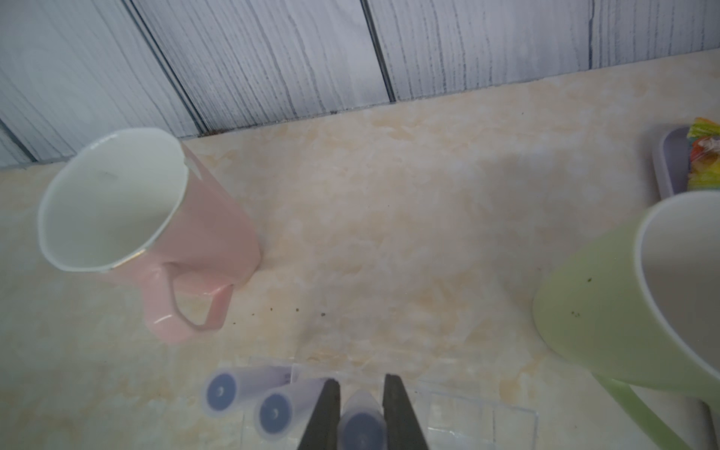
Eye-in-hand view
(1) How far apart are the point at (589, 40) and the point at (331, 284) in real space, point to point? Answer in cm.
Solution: The distance is about 35.2 cm.
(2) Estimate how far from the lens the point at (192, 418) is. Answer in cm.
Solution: Roughly 19.3 cm from the viewpoint.
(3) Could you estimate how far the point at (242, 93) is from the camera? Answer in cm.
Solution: 27.2 cm.
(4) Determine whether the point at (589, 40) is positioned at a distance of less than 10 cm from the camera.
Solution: Nope
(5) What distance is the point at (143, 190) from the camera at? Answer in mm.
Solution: 167 mm, roughly.
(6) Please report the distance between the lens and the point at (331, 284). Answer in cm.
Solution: 21.9 cm.
